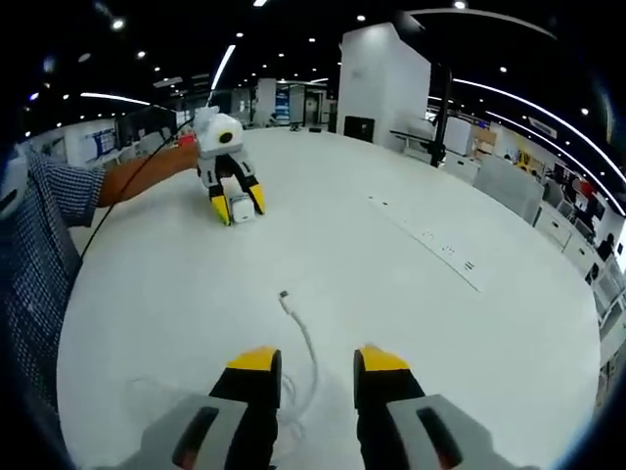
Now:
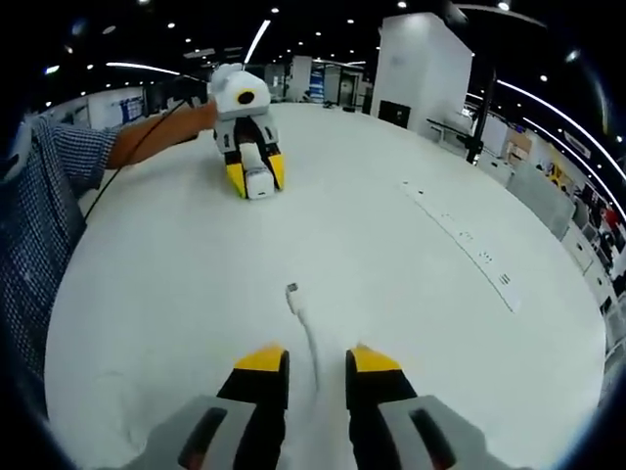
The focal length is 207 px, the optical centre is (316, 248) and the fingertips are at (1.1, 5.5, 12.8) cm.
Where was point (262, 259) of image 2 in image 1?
[254, 274]
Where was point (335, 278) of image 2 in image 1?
[319, 283]
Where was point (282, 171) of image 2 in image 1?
[262, 198]
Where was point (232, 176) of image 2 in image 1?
[217, 207]
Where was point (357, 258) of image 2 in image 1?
[335, 266]
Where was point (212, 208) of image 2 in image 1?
[200, 234]
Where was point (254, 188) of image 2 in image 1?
[238, 213]
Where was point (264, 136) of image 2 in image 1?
[243, 170]
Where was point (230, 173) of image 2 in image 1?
[215, 204]
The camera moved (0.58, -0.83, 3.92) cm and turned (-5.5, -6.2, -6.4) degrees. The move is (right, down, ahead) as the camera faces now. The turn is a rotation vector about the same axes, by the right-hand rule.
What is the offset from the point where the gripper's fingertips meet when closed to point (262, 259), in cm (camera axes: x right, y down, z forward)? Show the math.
In image 1: (254, 274)
Lens distortion: too large to triangulate
Estimated depth ≈ 18.7 cm
Right of the camera ≈ -5.0 cm
Down from the camera ≈ 1.1 cm
From the fingertips = (right, down, depth) − fingertips = (-5.0, 1.1, 18.7) − (1.1, 5.5, 12.8) = (-6.1, -4.4, 5.9) cm
Between the fingers? no
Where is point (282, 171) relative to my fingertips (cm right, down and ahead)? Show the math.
In image 1: (262, 198)
Lens distortion: small
With the camera's turn undone = (262, 198) rotated by (5.5, 6.2, 6.4) degrees = (291, 173)
Parallax in x = 291 − 282 = 9 px, too small to triangulate
Estimated depth ≈ 26.9 cm
Right of the camera ≈ -4.8 cm
Down from the camera ≈ -10.5 cm
From the fingertips = (right, down, depth) − fingertips = (-4.8, -10.5, 26.9) − (1.1, 5.5, 12.8) = (-5.9, -16.0, 14.1) cm
Between the fingers? no
